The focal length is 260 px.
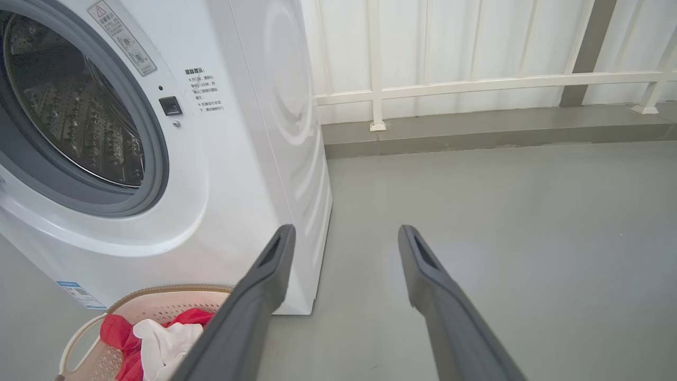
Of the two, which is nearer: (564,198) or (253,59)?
(253,59)

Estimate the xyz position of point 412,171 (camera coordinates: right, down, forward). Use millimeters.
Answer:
(308, -165, 1058)

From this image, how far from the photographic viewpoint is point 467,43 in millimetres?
1080

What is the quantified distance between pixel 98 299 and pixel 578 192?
1420mm

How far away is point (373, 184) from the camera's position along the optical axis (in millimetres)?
1025

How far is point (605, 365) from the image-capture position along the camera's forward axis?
440 mm

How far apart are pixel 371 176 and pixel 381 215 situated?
0.867 ft

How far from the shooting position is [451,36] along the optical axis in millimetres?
1074

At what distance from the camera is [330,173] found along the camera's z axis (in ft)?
3.75

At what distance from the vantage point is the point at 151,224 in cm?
46.4

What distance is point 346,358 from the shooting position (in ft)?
1.71

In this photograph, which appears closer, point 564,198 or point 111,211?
point 111,211

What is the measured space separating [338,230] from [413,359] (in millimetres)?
426

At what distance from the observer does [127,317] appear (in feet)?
1.72

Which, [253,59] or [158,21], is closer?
[158,21]

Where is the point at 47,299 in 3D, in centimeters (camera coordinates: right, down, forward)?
(-88.0, 26.5, 75.4)

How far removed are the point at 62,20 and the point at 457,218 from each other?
90.0 centimetres

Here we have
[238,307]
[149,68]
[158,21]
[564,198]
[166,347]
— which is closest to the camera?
[238,307]

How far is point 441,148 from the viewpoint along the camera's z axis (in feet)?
3.79

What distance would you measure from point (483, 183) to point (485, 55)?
0.60m

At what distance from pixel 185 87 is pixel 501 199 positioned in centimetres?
90.7

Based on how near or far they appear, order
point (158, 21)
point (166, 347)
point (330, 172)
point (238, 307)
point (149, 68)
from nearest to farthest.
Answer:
point (238, 307) < point (158, 21) < point (149, 68) < point (166, 347) < point (330, 172)

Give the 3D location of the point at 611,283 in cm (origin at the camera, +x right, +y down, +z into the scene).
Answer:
(62.5, 16.3, 56.1)
